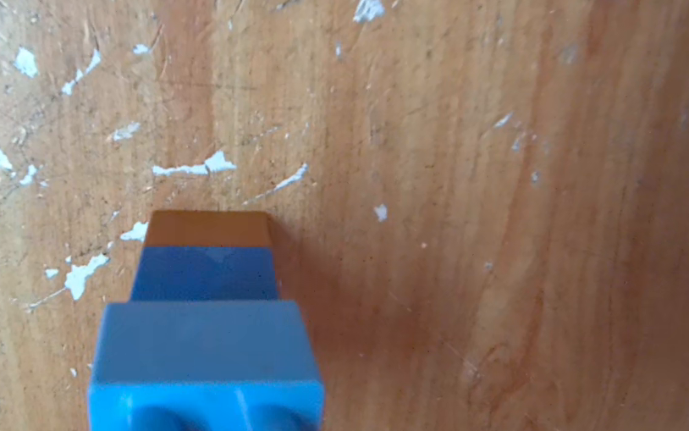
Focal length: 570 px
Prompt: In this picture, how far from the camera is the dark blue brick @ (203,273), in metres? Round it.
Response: Roughly 0.12 metres.

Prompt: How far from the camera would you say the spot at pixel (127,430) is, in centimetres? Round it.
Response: It's 7 centimetres away.

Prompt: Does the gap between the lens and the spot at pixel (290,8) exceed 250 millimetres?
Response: Nope

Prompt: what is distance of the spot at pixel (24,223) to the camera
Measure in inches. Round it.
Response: The spot at pixel (24,223) sits about 6 inches away.

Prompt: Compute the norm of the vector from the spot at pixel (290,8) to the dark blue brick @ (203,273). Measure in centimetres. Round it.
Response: The distance is about 6 centimetres.

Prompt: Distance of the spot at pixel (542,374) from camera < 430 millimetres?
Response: Yep

